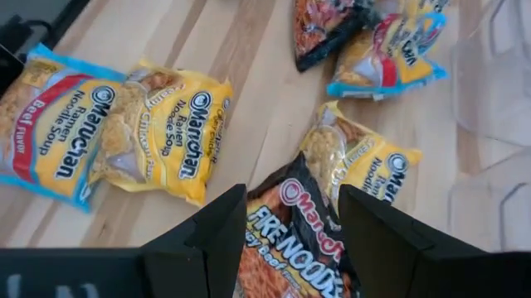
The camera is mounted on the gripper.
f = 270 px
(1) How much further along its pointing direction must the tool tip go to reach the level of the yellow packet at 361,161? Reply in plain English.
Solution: The axial distance from the jaws to the yellow packet at 361,161 is 147 mm.
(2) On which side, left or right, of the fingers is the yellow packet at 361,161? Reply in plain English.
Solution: Measured against the claw, the yellow packet at 361,161 lies right.
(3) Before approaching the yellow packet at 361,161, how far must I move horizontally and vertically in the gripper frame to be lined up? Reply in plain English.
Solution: The sideways and vertical offset from the gripper's axis to the yellow packet at 361,161 is 78 mm to the right and 47 mm down.
